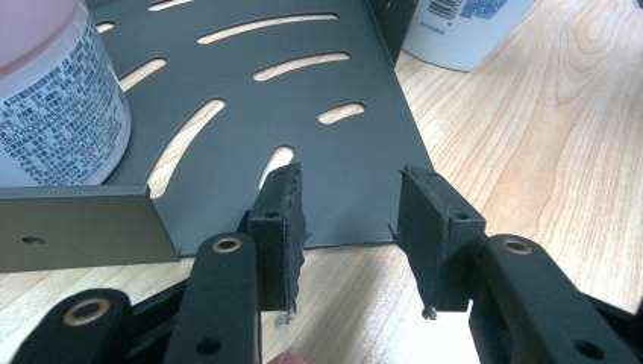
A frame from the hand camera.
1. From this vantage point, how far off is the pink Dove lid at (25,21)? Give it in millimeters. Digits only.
73
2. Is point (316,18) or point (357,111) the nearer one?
point (357,111)
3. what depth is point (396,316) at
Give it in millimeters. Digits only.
106
